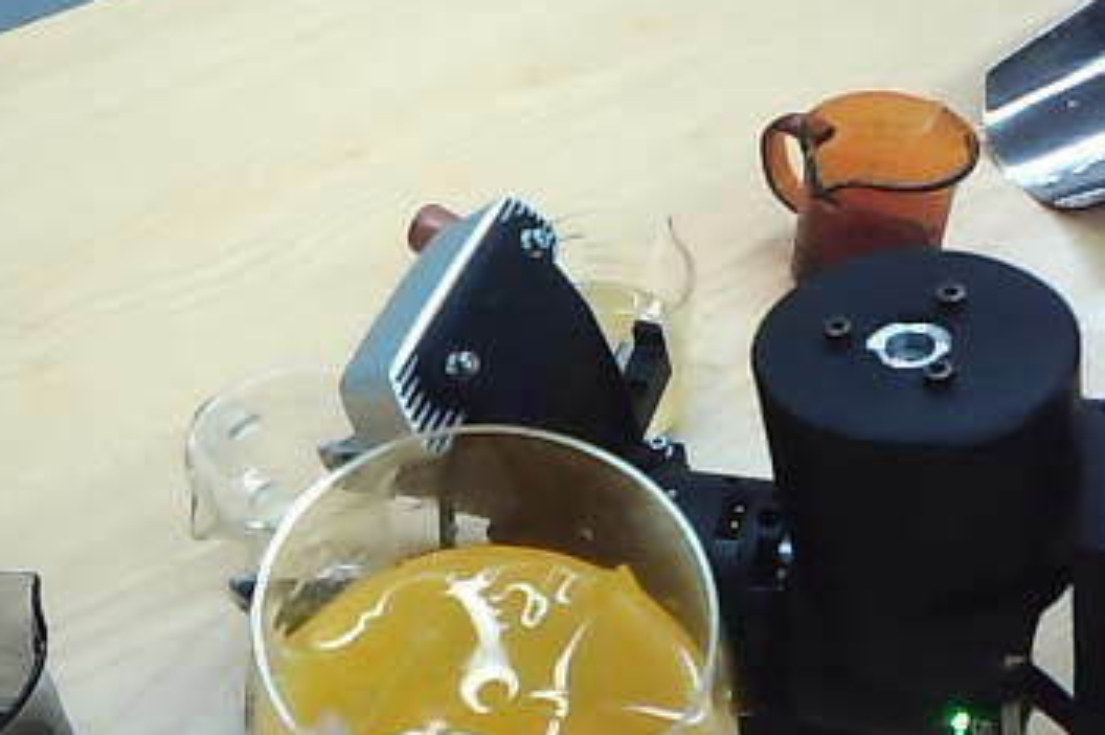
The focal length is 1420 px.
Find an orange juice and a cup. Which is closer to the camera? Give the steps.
Orange juice: pixel (541, 727), depth ≈ 21.7 cm
Cup: pixel (867, 168), depth ≈ 49.6 cm
Depths: 21.7 < 49.6
Closer to the camera: orange juice
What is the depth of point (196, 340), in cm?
53.2
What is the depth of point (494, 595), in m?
0.236
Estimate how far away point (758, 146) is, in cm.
59.5
